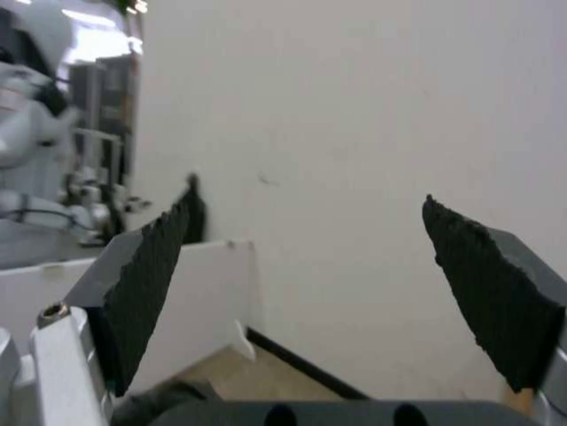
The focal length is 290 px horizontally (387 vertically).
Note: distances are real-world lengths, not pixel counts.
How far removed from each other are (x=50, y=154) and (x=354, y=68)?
1.218m

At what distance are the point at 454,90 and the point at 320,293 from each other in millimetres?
805

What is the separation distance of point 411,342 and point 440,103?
68.1 centimetres

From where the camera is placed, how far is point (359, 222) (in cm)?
122.0

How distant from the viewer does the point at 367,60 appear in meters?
1.189

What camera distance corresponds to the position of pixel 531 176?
0.913m

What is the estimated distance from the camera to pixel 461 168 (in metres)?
1.017

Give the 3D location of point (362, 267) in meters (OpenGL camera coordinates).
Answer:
(0.328, -0.173, -1.215)

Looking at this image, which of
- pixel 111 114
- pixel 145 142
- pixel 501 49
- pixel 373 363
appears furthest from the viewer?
pixel 111 114

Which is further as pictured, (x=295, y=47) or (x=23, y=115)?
(x=295, y=47)

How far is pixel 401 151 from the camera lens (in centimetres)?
112.5

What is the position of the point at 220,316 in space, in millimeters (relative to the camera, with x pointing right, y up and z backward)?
(-304, -365, -1347)

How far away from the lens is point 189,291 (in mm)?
1176

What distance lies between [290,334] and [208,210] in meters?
0.725

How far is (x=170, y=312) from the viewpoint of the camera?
3.629 feet

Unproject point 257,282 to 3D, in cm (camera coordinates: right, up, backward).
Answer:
(-14.5, -27.6, -151.5)

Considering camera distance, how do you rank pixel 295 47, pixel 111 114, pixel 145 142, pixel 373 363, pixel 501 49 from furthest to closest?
pixel 111 114 → pixel 145 142 → pixel 295 47 → pixel 373 363 → pixel 501 49

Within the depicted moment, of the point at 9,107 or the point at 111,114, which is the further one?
the point at 111,114

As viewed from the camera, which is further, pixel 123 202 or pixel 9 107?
pixel 123 202

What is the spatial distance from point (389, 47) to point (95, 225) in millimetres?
1292

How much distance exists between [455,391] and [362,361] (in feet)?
1.112

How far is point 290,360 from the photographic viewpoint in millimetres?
1398

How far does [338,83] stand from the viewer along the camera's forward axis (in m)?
1.259
